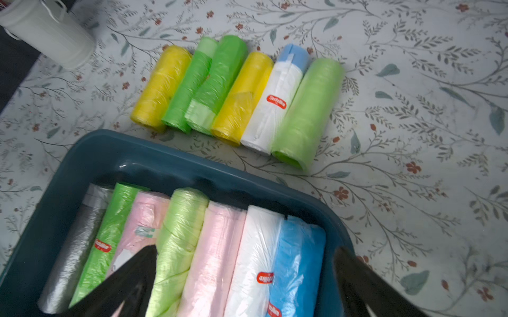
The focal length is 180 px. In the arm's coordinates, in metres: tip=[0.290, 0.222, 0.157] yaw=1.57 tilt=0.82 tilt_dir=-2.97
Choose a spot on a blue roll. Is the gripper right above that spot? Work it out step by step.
Blue roll: pixel (299, 260)
Spot straight below the gripper: (264, 240)
Gap right in the picture ≈ 0.034 m
Gap up in the picture ≈ -0.015 m
Picture right, in the arm's axes = (cos(yaw), sin(yaw)) = (cos(1.57), sin(1.57)) = (0.001, 1.000)
Picture up, in the arm's axes = (-sin(yaw), cos(yaw)) = (-1.000, 0.001)
Move = gap right * picture right + gap up * picture up = 0.034 * (0.001, 1.000) + (-0.015) * (-1.000, 0.001) = (0.015, 0.034) m
New position = tip + move = (0.290, 0.222) + (0.015, 0.034) = (0.305, 0.256) m
Distance to move = sqrt(0.015^2 + 0.034^2) = 0.037 m
Lined up (within 0.02 m)? 0.037 >= 0.02, so no
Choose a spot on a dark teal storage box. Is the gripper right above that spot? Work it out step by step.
Dark teal storage box: pixel (164, 153)
Spot straight below the gripper: (264, 240)
Gap right in the picture ≈ -0.111 m
Gap up in the picture ≈ 0.086 m
Picture right, in the arm's axes = (cos(yaw), sin(yaw)) = (cos(1.57), sin(1.57)) = (0.001, 1.000)
Picture up, in the arm's axes = (-sin(yaw), cos(yaw)) = (-1.000, 0.001)
Move = gap right * picture right + gap up * picture up = -0.111 * (0.001, 1.000) + 0.086 * (-1.000, 0.001) = (-0.086, -0.111) m
New position = tip + move = (0.290, 0.222) + (-0.086, -0.111) = (0.204, 0.111) m
Distance to move = sqrt((-0.086)^2 + (-0.111)^2) = 0.140 m
Lined up (within 0.02 m)? 0.140 >= 0.02, so no
